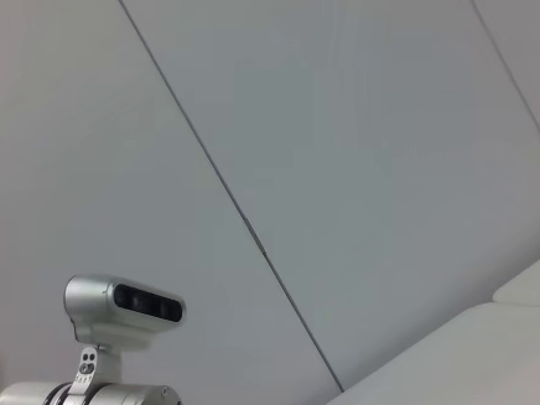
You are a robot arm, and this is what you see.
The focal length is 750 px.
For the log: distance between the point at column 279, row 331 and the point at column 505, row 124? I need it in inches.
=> 15.3 in
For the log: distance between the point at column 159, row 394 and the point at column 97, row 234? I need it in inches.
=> 15.0 in
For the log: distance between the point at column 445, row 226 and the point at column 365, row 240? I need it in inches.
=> 4.2 in
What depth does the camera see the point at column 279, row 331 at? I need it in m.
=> 0.875 m
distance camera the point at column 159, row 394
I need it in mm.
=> 470 mm
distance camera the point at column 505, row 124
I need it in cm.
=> 96.3 cm
